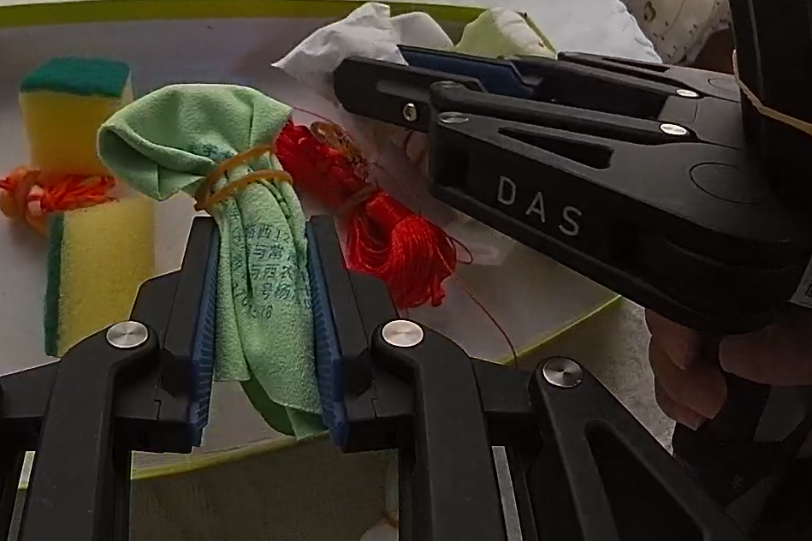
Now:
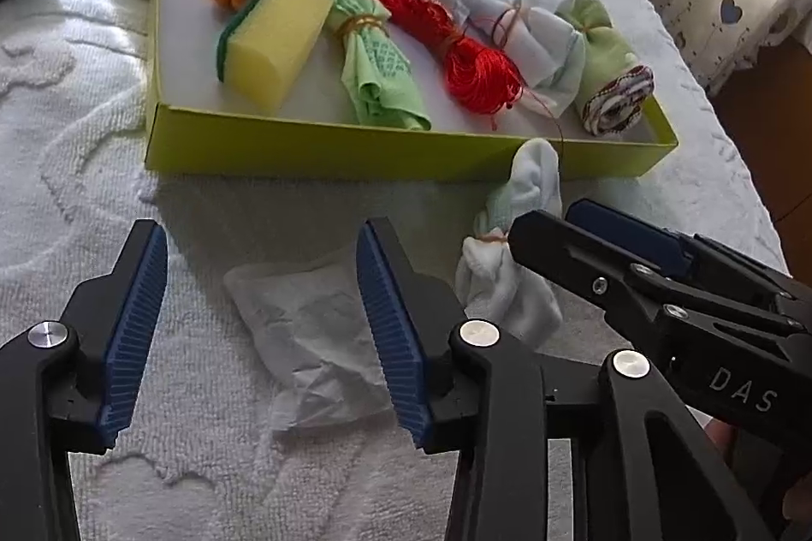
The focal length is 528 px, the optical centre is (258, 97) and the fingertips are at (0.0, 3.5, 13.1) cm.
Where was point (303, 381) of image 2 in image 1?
out of view
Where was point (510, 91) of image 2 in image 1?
[438, 280]
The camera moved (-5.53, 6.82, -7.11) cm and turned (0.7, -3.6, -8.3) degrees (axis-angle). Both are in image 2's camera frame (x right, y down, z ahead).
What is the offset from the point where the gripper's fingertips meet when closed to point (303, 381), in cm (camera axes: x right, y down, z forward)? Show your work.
In image 1: out of view, so can't triangulate
Estimated depth ≈ 13.2 cm
Right of the camera ≈ 1.2 cm
Down from the camera ≈ 7.9 cm
Offset = (right, down, depth) - fingertips = (1.2, 7.9, 13.2) - (0.0, 3.5, 13.1) = (1.2, 4.4, 0.1) cm
If I closed now, would that point be between the fingertips? no
